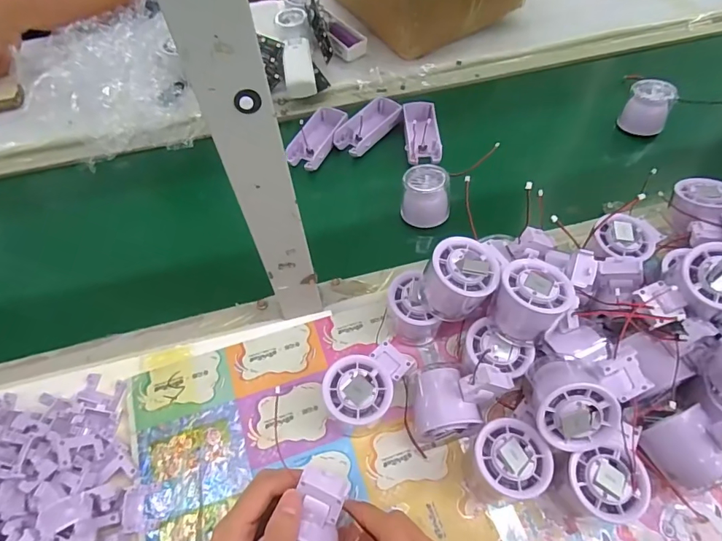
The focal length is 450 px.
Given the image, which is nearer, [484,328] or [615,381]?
[615,381]

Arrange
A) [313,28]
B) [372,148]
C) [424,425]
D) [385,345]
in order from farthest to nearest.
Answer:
[313,28] → [372,148] → [385,345] → [424,425]

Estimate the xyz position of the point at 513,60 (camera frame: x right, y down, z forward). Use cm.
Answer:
(24.6, -33.9, 72.5)

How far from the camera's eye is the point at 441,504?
378mm

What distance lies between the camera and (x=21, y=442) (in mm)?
374

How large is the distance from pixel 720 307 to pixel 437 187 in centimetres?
28.9

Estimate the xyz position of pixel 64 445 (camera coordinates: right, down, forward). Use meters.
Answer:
(-0.245, 0.144, 0.371)

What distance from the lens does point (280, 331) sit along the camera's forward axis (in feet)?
1.495

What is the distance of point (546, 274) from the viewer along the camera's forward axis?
1.252ft

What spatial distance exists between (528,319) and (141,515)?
358 mm

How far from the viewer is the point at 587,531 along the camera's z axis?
367mm

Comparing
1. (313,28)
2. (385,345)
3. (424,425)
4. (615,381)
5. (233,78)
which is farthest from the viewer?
(313,28)

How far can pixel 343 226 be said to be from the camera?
1.854ft

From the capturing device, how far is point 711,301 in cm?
36.3

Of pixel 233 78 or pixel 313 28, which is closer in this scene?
pixel 233 78

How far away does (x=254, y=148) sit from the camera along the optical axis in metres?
0.285

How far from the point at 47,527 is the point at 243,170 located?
0.974 ft

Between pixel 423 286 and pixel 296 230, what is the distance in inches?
5.16

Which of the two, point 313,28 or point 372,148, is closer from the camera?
point 372,148

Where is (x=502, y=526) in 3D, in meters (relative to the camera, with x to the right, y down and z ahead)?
(0.116, 0.209, 0.367)

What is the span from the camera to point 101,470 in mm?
381

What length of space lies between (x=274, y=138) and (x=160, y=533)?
0.327 meters

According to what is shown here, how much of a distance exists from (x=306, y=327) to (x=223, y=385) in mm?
96
